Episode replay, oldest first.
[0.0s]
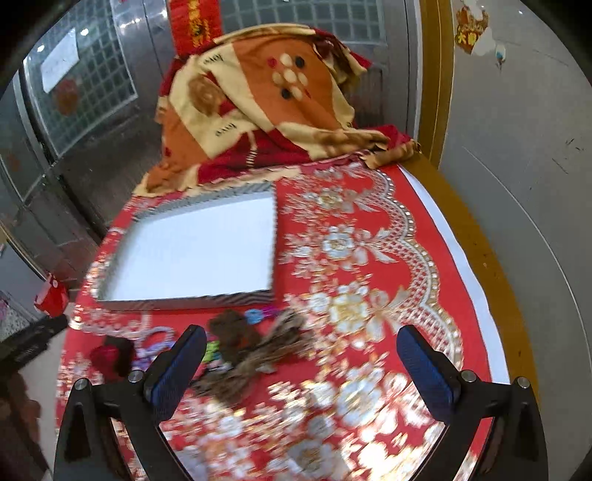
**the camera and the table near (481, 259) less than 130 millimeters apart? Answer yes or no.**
no

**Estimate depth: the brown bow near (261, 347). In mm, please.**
225 millimeters

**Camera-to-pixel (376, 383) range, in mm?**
208 millimeters

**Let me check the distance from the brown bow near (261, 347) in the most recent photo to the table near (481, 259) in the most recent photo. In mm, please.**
344 millimeters

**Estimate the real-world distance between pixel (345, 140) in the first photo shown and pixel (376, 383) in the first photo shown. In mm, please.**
479 millimeters

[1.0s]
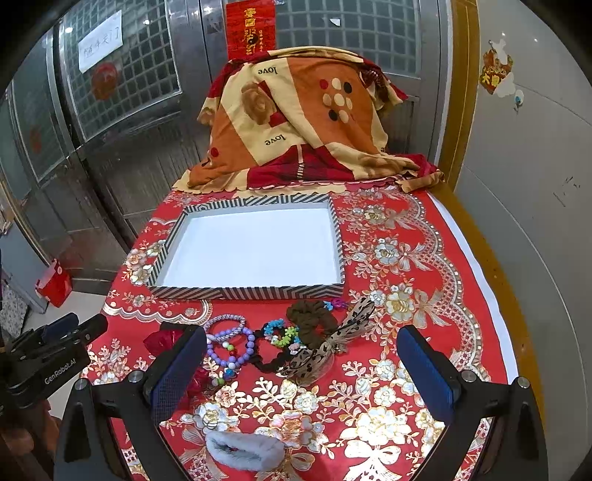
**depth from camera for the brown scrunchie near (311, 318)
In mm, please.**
288 millimeters

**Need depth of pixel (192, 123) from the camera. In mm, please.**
672 millimeters

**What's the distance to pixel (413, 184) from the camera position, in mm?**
506 millimeters

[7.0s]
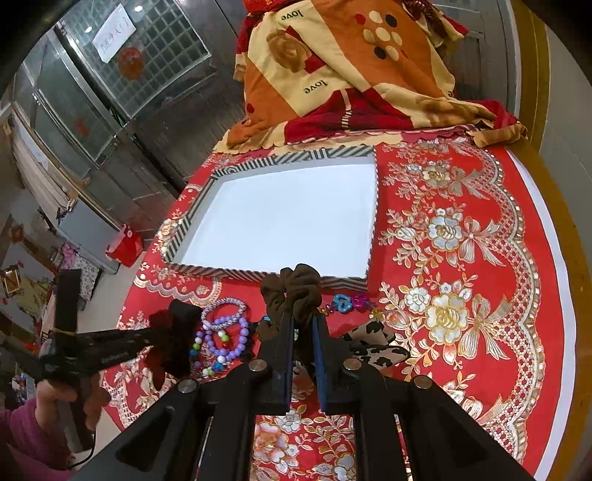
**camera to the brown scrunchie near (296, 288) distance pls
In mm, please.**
143 millimeters

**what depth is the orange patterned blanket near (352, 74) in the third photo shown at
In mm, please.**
351 millimeters

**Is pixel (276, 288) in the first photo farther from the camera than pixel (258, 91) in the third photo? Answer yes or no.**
no

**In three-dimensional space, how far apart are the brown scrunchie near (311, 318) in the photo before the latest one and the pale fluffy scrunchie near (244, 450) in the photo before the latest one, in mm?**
183 millimeters

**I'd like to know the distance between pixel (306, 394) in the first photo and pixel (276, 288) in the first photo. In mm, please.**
141 millimeters

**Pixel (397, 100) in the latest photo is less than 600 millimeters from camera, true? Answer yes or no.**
yes

